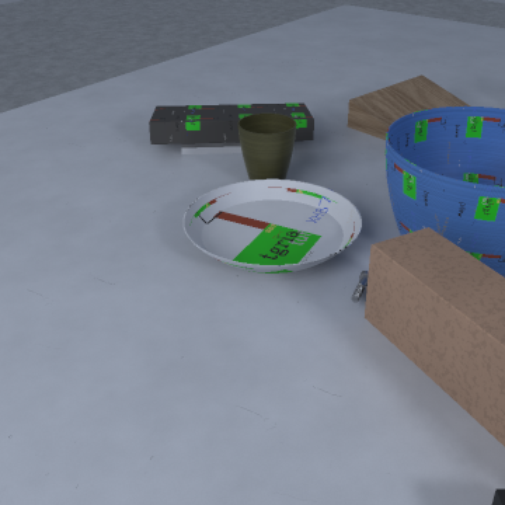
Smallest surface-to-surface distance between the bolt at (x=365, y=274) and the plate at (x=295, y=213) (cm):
2
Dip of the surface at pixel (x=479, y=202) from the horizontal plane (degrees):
85
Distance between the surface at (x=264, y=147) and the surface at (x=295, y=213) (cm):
7
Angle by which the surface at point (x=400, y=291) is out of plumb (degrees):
0
